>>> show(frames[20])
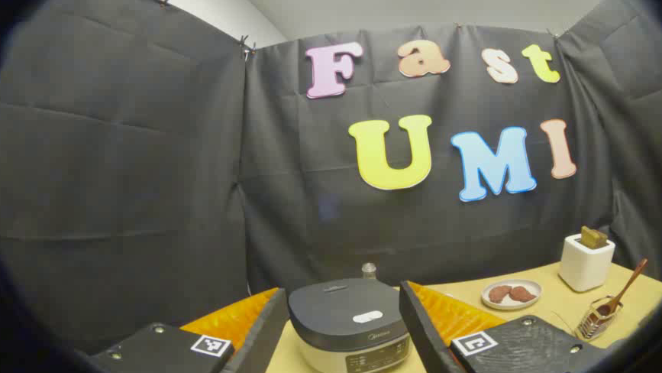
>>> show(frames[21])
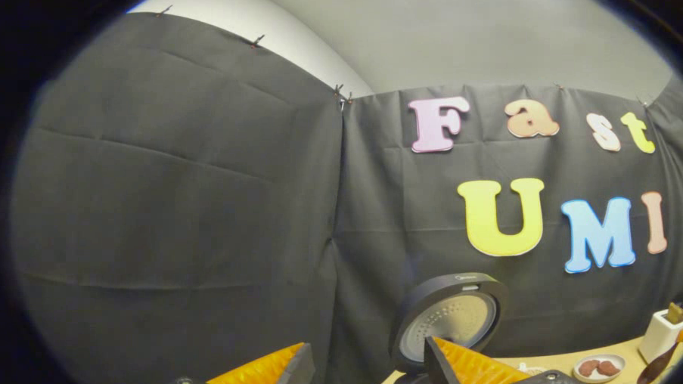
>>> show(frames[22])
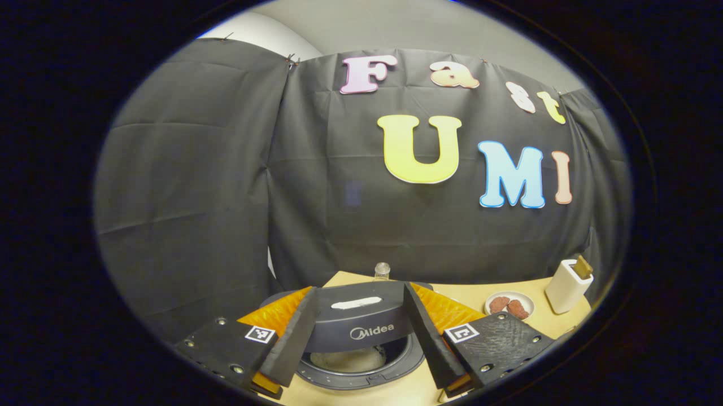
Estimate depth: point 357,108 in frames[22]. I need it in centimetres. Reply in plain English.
71.9 cm.
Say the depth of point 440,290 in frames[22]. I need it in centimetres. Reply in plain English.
Looks like 55.9 cm.
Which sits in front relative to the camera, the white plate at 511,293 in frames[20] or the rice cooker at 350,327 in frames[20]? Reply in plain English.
The rice cooker is closest.
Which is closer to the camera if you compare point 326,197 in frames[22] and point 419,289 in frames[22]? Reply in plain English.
point 419,289 in frames[22]
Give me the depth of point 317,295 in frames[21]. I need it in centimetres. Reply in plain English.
It's 91.4 cm away.
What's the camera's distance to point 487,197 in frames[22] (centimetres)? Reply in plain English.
It's roughly 60.8 cm from the lens.
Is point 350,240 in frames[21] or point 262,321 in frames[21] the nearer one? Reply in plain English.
That's point 262,321 in frames[21].
